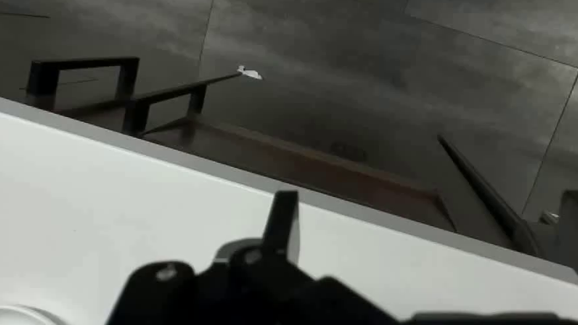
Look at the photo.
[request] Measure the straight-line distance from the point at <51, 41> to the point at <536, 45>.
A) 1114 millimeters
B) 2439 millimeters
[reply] A
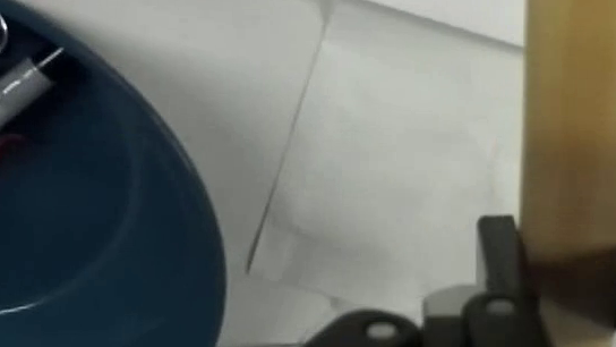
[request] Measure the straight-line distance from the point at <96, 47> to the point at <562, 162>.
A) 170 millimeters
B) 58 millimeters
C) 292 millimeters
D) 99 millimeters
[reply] A
